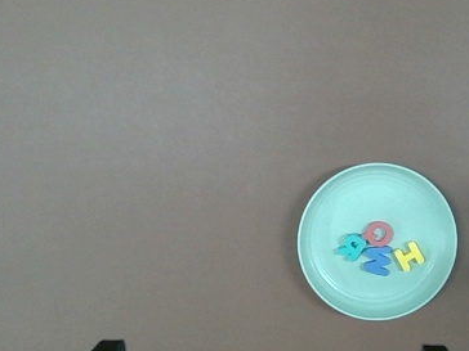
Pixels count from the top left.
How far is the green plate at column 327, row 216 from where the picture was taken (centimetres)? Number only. 62.8
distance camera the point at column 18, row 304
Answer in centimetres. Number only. 69.9
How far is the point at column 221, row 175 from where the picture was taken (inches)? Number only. 25.6
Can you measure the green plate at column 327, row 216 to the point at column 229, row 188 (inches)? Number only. 5.1
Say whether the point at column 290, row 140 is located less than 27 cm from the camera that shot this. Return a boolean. False
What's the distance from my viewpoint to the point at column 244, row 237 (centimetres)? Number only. 65.1
